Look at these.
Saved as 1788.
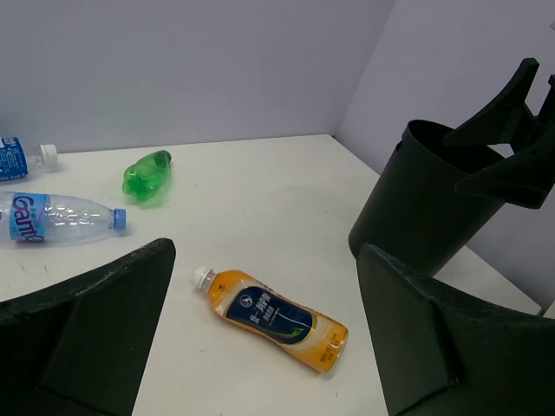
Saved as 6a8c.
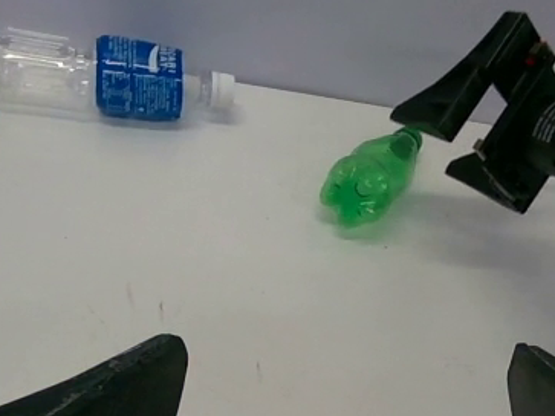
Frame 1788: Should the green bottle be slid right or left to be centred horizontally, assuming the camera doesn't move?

Right

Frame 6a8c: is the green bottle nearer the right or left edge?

Right

